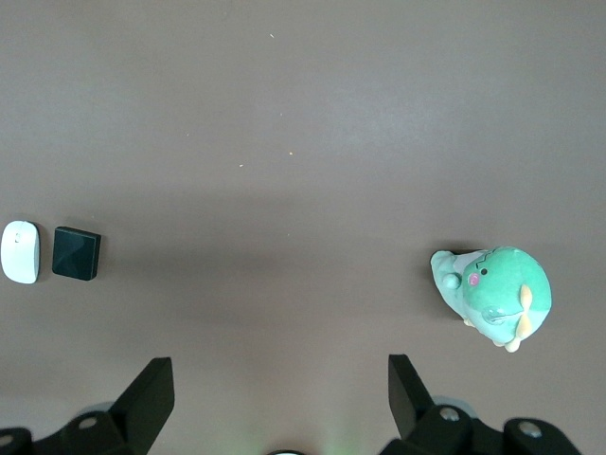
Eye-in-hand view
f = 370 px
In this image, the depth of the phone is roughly 62.3 cm.
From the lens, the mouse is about 62.2 cm away.
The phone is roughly 7.7 cm across.
